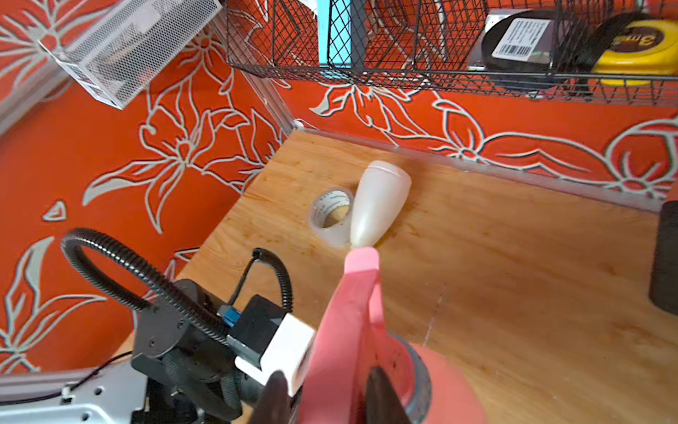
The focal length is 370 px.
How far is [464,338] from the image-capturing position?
494mm

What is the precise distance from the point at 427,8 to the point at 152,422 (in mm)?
515

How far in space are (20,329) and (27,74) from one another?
1.427ft

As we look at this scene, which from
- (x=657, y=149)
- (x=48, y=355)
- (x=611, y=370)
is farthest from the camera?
(x=48, y=355)

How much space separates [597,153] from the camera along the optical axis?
1.632ft

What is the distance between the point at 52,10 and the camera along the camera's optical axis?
58.6 cm

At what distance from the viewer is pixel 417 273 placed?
572mm

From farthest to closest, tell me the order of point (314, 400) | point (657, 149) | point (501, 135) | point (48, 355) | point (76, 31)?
point (48, 355), point (76, 31), point (501, 135), point (657, 149), point (314, 400)

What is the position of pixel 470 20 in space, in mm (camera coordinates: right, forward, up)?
(164, 449, 223)

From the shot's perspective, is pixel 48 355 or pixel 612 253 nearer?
pixel 612 253

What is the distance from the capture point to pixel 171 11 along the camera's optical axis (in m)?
0.57

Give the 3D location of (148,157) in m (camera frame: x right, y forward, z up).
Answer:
(-0.405, 0.767, 0.110)

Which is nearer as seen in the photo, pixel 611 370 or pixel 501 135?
pixel 611 370

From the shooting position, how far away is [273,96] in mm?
912

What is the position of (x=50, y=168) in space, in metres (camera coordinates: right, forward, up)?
(-0.524, 0.651, 0.075)

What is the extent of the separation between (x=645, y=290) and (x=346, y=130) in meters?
0.58

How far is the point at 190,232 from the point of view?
0.89 m

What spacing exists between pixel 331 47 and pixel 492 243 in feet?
1.12

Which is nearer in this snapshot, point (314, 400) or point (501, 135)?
point (314, 400)

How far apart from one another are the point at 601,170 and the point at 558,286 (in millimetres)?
169

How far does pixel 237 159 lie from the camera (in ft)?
3.02

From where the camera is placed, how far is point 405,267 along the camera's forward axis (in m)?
0.59
